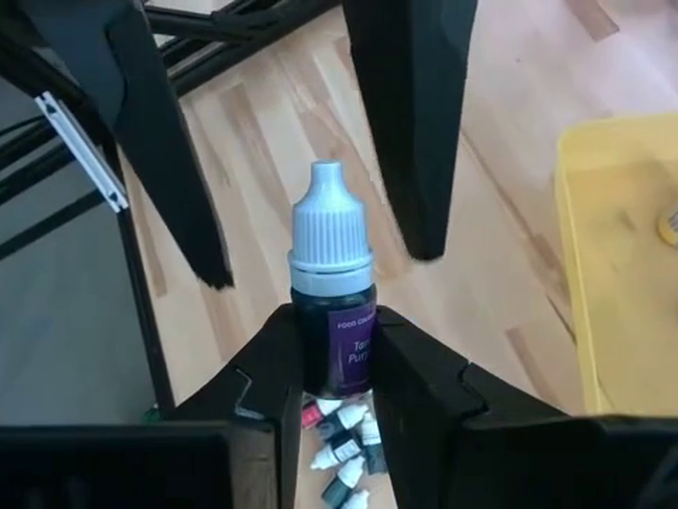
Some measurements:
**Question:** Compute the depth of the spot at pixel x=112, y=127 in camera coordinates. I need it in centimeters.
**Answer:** 7.3

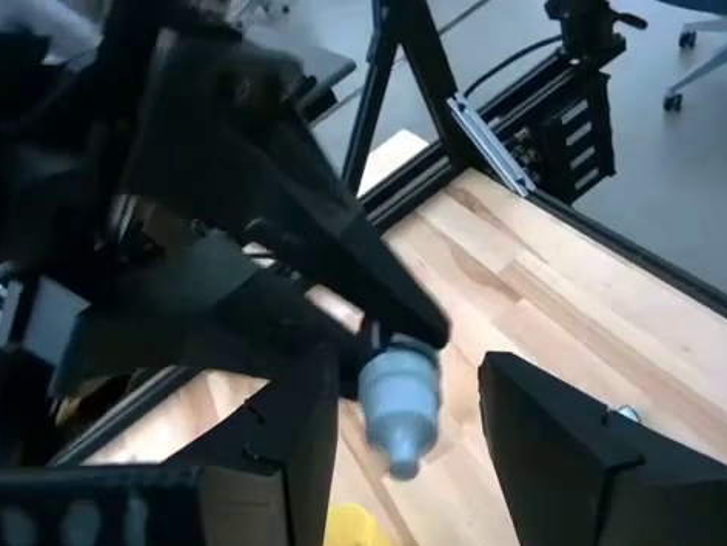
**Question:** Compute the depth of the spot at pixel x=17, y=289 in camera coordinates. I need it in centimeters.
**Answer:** 10.8

